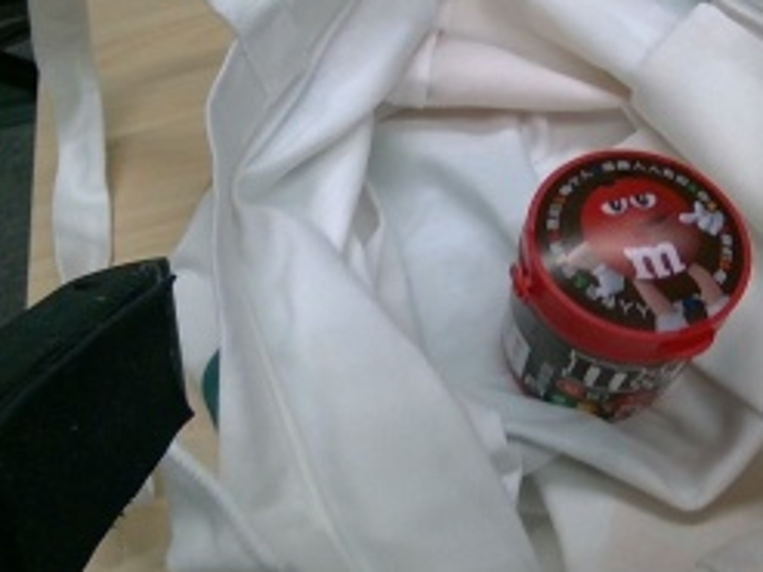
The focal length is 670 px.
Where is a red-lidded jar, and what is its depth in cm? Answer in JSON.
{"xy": [631, 273], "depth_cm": 18.2}
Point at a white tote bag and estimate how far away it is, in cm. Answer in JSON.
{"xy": [471, 520], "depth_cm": 17.4}
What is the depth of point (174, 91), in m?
0.344
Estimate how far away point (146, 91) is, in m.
0.344
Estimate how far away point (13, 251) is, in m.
1.056
